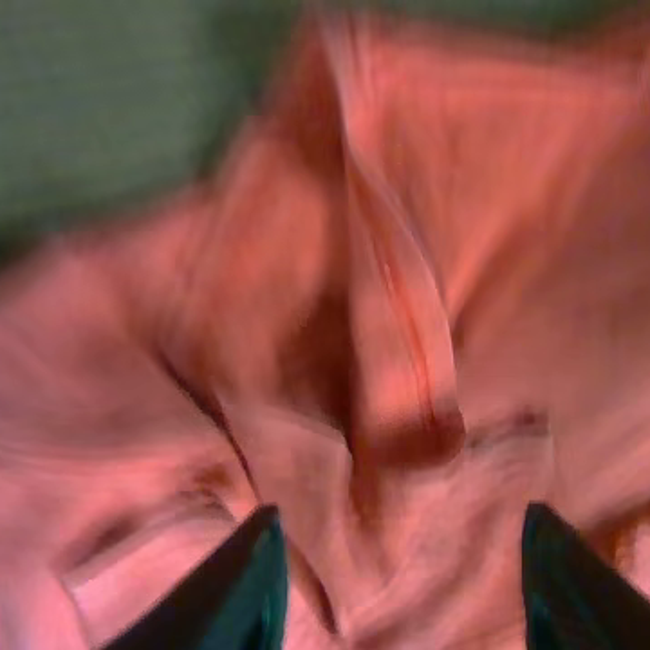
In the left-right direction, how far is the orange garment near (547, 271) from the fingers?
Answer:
Right 5 centimeters.
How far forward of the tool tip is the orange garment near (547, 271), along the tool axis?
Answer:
14 centimeters.
